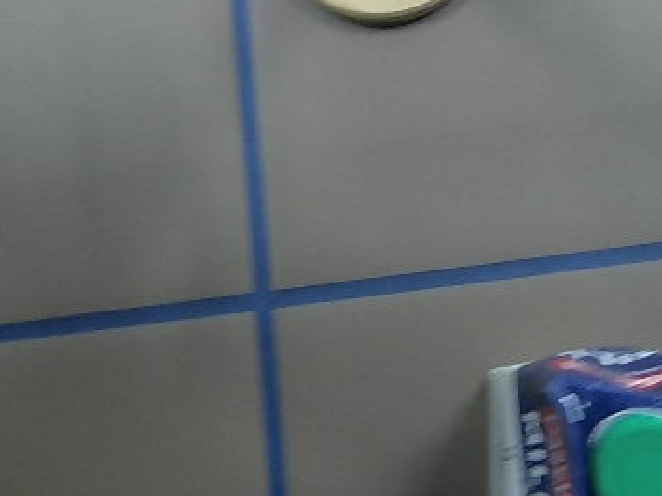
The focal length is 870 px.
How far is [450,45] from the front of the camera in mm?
480

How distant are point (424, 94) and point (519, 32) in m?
0.065

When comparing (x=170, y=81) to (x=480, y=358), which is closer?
(x=480, y=358)

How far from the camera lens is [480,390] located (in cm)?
45.6

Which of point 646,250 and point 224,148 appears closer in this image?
point 646,250

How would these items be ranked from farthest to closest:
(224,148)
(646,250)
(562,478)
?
(224,148) → (646,250) → (562,478)

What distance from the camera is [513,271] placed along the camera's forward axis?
1.513 ft

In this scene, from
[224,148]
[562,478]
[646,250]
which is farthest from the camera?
[224,148]

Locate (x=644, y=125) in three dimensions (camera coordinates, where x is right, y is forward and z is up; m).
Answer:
(0.173, 0.463, 0.067)

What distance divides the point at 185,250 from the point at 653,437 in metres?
0.289

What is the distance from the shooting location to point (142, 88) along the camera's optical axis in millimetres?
496

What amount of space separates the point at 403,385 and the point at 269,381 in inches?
2.78

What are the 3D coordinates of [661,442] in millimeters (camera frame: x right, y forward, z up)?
(100, 259, -60)

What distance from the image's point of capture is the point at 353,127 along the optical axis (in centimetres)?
48.0

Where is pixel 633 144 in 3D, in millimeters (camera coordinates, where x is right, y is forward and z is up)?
(166, 462, 57)

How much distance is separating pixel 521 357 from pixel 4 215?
0.949ft

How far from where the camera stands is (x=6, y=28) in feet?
1.668

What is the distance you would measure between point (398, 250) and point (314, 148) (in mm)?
74

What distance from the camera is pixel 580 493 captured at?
0.887ft

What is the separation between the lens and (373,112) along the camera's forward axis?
0.480 metres

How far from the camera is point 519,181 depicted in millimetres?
467

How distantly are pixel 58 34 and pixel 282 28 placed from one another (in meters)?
0.126

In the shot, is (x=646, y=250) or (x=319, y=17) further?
(x=319, y=17)
